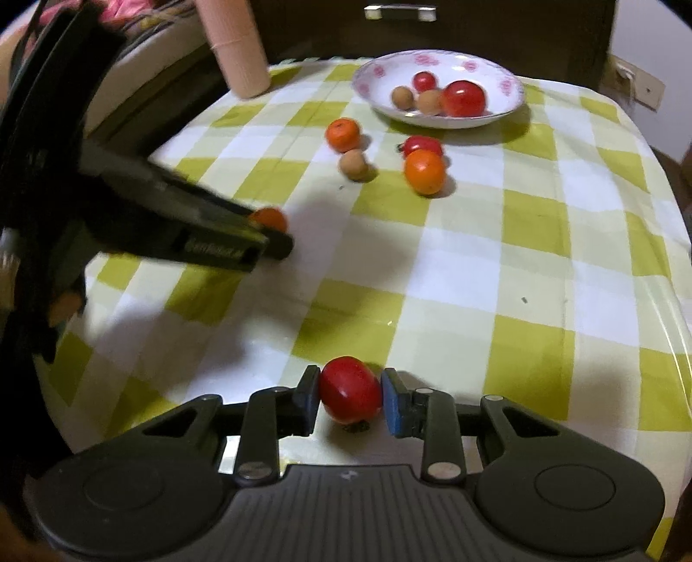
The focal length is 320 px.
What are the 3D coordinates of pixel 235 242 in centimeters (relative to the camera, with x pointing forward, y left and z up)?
(13.1, 4.9, 2.5)

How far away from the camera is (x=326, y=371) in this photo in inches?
5.37

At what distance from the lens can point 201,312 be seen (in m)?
0.214

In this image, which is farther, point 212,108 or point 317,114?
point 212,108

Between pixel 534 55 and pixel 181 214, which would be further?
pixel 534 55

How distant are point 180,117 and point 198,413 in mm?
468

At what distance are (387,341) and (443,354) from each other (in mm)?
34

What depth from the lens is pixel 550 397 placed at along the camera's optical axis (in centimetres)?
15.4

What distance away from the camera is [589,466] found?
0.048 meters

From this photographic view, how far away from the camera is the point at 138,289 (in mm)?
232

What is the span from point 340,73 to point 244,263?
0.368 m

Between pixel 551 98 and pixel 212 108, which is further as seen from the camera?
pixel 212 108

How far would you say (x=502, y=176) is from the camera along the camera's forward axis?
0.776 feet

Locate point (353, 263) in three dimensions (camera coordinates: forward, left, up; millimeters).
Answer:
(217, -3, 25)

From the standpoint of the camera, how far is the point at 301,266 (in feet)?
0.729

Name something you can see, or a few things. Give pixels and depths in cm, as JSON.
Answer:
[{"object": "red tomato", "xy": [350, 389], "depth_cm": 12.9}]

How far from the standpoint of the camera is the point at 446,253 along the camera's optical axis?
211 mm

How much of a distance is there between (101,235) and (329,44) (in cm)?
47.2
